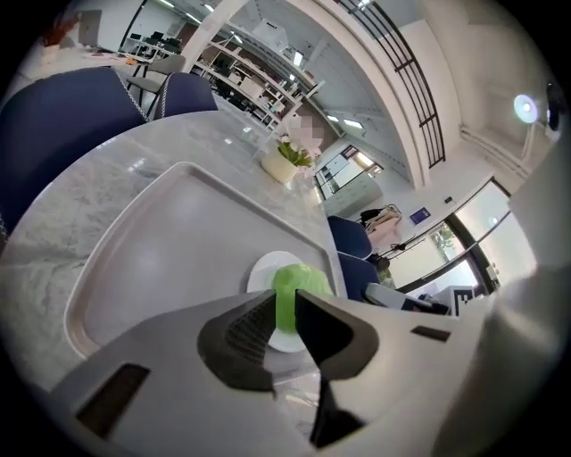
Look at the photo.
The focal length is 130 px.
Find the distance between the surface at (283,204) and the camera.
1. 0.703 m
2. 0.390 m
2
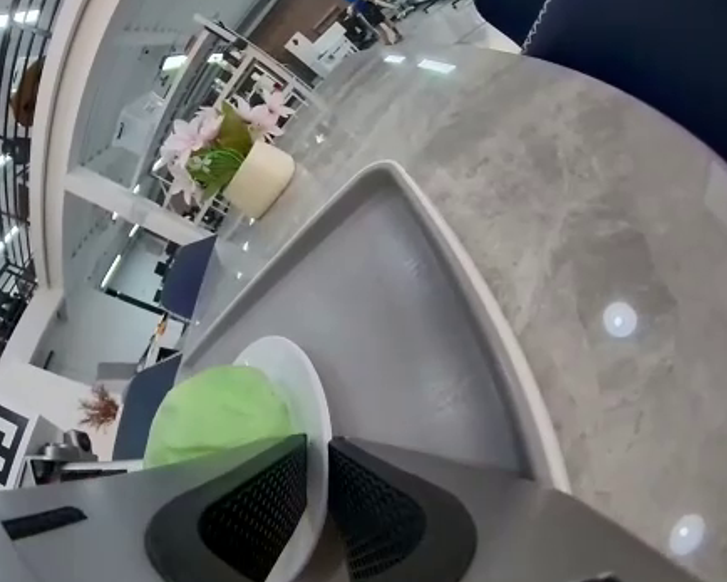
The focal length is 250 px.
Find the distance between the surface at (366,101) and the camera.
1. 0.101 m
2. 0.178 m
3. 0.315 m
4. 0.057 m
3
